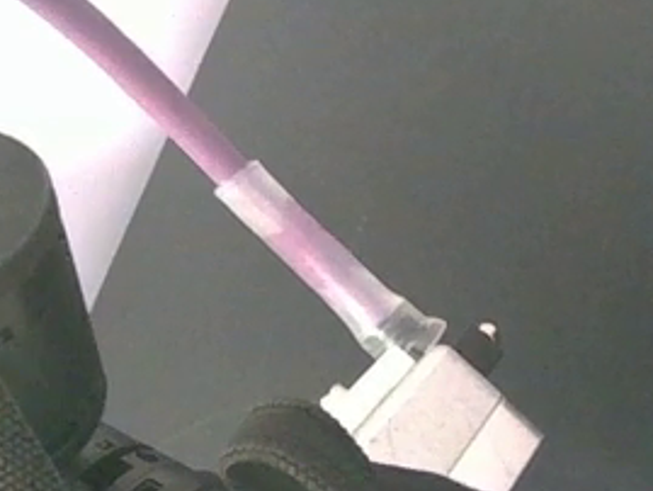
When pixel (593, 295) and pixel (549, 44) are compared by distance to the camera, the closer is pixel (593, 295).
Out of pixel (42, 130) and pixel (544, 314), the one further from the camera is pixel (42, 130).
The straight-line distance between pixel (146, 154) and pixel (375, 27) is 265 mm.
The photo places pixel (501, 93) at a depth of 498 mm.
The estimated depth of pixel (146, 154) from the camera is 793 mm.
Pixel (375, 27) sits 607 mm from the camera.
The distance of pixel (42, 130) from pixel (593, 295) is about 496 mm.
